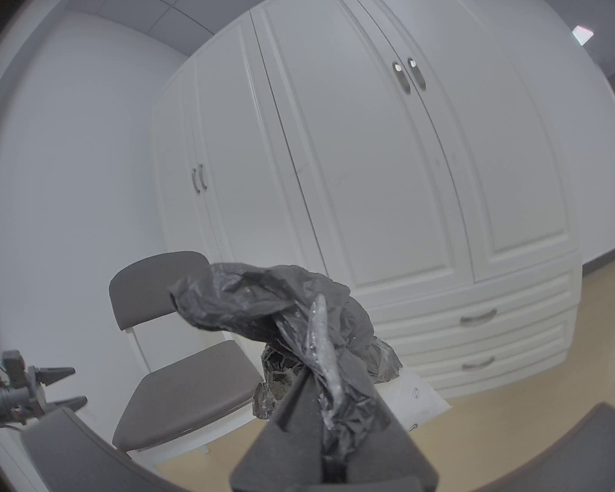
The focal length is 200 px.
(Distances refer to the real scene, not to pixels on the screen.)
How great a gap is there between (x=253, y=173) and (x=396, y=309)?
607 mm

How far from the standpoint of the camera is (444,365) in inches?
18.06

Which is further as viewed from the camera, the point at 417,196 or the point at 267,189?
the point at 267,189

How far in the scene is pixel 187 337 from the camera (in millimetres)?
1030

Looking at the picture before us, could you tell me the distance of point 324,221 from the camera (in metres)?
0.550

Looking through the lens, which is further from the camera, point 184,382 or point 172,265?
point 172,265

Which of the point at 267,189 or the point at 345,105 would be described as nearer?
the point at 345,105

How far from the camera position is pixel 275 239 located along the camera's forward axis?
0.623 m

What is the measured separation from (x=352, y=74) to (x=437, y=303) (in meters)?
0.693

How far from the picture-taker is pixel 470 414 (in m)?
0.363

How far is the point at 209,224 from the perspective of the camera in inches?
28.97

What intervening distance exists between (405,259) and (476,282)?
21.1 cm

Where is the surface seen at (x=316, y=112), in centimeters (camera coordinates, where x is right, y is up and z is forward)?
(2.0, 38.9, 51.1)

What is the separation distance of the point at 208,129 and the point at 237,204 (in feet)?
1.176

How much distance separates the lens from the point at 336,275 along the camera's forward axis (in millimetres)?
559

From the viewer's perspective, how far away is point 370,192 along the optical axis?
48.9 cm

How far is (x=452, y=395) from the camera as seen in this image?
18.06 inches

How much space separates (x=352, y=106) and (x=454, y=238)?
1.485 feet

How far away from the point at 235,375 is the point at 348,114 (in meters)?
0.728

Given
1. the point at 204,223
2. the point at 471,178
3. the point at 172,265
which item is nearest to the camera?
the point at 471,178

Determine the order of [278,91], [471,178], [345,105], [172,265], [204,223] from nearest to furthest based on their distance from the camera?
[471,178] → [345,105] → [278,91] → [172,265] → [204,223]

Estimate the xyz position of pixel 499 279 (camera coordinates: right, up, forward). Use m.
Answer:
(0.509, -0.085, 0.373)

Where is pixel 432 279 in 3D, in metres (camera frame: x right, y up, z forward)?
(0.331, -0.089, 0.454)
